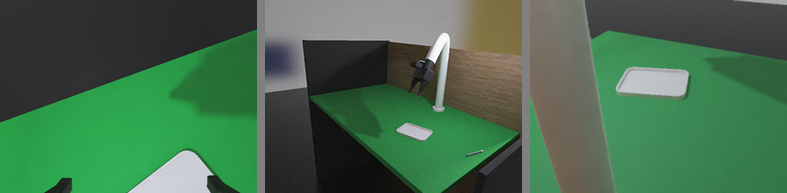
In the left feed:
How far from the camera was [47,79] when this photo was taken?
5.787 ft

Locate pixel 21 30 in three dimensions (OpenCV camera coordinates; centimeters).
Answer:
(-111.7, -69.9, 215.2)

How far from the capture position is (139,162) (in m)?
0.369

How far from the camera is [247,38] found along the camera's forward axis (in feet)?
1.427

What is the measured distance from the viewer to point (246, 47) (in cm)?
42.6

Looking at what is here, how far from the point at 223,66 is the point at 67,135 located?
1.201 feet

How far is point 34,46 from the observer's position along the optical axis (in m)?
1.993

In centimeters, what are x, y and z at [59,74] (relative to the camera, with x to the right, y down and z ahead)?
(-60.0, -19.4, 176.3)

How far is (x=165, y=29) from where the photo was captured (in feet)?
5.658

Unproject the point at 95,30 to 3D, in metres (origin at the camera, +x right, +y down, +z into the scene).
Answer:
(-0.308, -0.626, 1.907)

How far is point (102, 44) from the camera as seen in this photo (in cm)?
180.9

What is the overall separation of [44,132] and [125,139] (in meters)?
0.184

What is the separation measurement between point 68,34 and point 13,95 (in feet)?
2.474

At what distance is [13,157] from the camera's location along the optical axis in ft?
1.425

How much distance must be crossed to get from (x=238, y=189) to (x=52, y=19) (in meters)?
2.275

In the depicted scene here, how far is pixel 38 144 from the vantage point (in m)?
0.435
